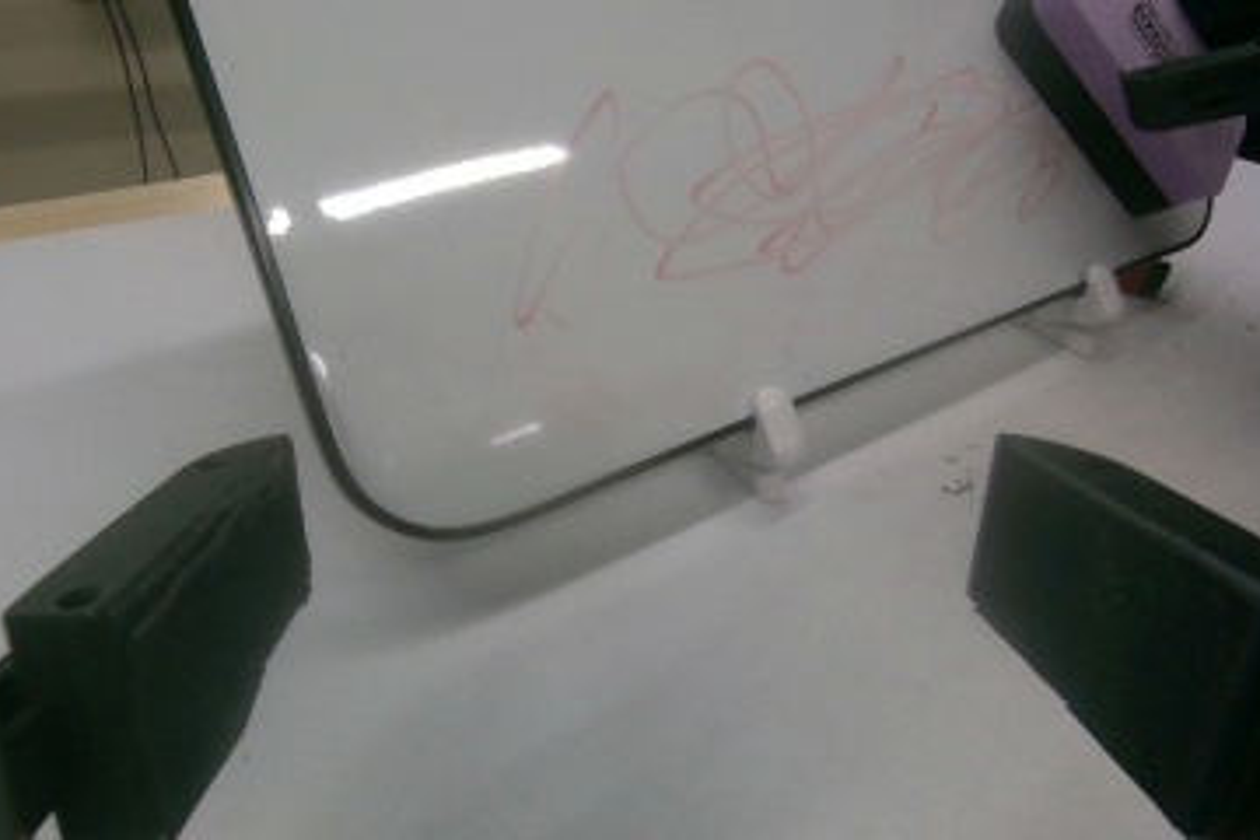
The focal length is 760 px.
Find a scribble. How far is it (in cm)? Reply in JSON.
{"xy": [747, 180], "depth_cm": 22.7}
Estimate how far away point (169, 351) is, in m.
0.28
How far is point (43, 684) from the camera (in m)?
0.06
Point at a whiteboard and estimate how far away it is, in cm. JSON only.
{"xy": [614, 215], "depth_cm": 20.7}
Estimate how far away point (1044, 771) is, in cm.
17.3
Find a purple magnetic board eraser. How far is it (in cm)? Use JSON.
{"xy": [1076, 43], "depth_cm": 26.8}
